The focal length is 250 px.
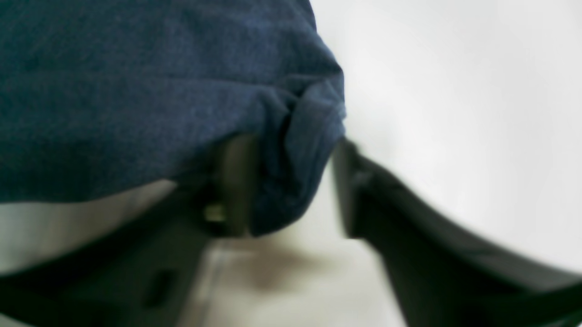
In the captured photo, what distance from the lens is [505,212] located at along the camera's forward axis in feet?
0.589

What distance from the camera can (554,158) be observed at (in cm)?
18.7

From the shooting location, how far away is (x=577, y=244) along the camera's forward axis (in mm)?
181

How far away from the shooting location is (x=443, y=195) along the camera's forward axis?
17.7cm

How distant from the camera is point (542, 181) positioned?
18.5 centimetres

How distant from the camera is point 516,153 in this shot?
0.608 feet

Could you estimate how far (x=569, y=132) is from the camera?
18.9cm

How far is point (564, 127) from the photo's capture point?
0.189m

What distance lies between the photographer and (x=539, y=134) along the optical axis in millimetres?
188
